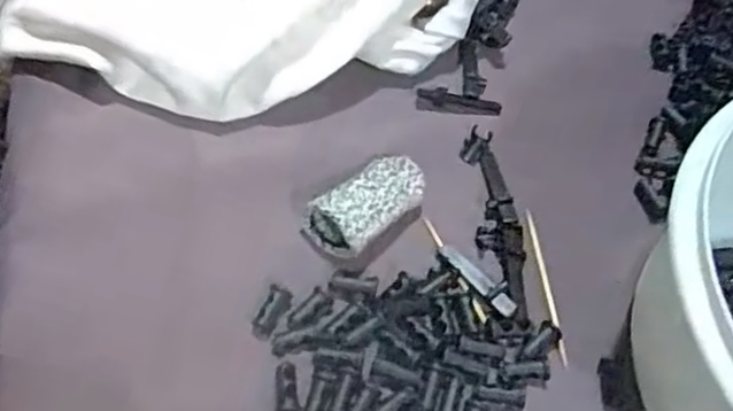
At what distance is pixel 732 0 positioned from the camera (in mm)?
353

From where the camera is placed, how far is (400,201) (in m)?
0.28

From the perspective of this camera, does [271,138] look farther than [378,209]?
Yes

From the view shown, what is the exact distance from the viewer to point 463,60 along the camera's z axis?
33.5 cm

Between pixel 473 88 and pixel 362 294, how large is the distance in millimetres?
107

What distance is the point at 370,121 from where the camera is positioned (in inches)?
12.44

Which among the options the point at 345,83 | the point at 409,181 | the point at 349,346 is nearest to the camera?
the point at 349,346

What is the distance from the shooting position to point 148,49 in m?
0.29

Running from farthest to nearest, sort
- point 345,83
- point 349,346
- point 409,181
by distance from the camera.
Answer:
point 345,83, point 409,181, point 349,346

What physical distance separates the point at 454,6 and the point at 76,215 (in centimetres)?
17.0

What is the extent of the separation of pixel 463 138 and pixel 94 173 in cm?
14.4

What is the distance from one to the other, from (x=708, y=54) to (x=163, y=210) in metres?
0.24

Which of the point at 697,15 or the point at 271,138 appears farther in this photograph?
the point at 697,15

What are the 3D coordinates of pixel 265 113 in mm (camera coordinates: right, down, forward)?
(-40, -37, 310)

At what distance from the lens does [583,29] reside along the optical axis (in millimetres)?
361

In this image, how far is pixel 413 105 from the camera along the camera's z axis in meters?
0.32

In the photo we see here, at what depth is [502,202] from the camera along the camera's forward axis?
292mm

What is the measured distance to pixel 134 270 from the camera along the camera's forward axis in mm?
274

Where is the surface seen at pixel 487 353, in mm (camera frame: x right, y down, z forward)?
(41, 50, 262)

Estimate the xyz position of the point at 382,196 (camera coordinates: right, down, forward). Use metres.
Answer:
(0.006, -0.003, 0.280)

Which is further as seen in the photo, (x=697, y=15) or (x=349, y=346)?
(x=697, y=15)

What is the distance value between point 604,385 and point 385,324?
0.250 feet
